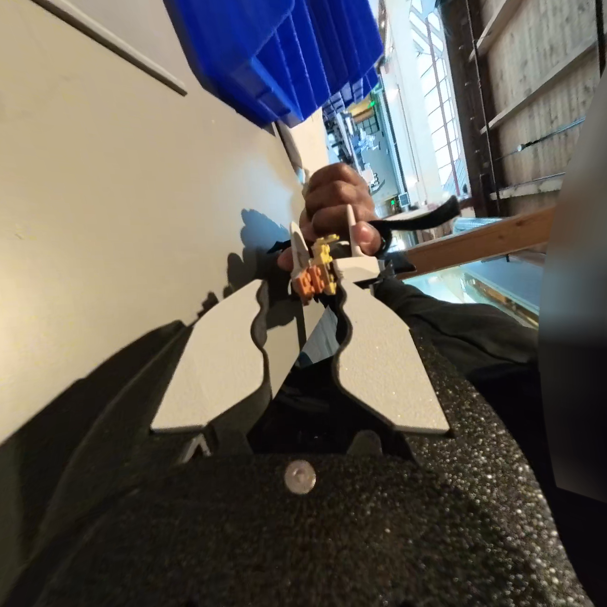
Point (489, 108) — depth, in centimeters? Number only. 416.3
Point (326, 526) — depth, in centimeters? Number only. 4.3
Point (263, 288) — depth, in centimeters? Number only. 11.7
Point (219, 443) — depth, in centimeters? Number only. 6.3
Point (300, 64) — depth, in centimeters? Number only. 38.6
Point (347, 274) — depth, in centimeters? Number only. 16.6
